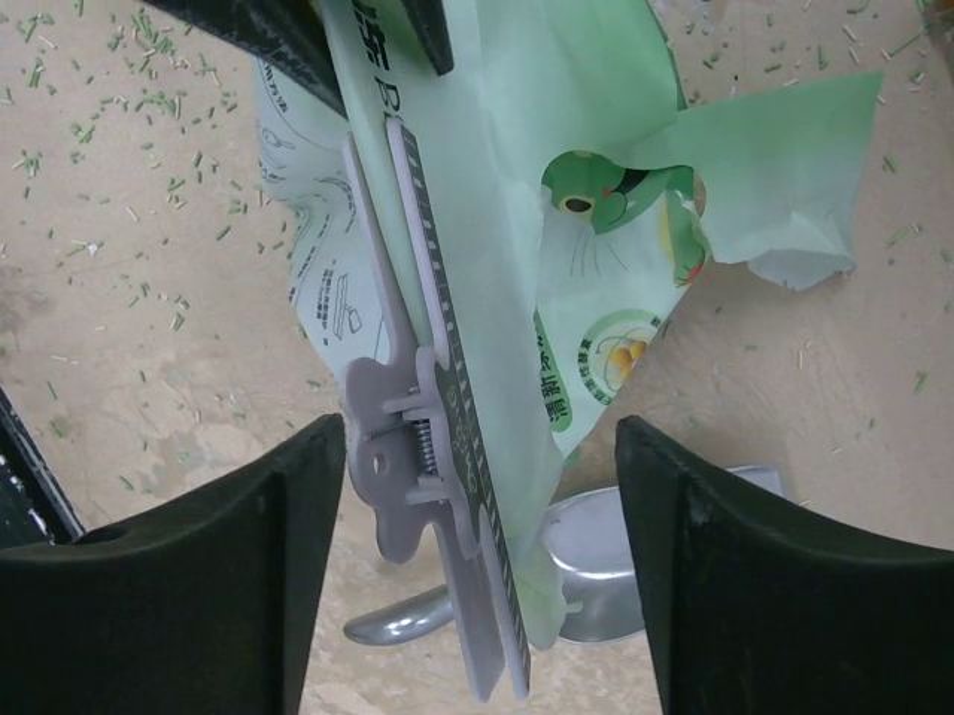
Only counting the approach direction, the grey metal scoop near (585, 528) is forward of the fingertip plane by 4.9 centimetres.
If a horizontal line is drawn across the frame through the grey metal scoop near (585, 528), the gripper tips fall above it.
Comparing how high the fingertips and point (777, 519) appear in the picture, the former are higher.
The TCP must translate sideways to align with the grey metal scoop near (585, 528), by 5.5 centimetres right.
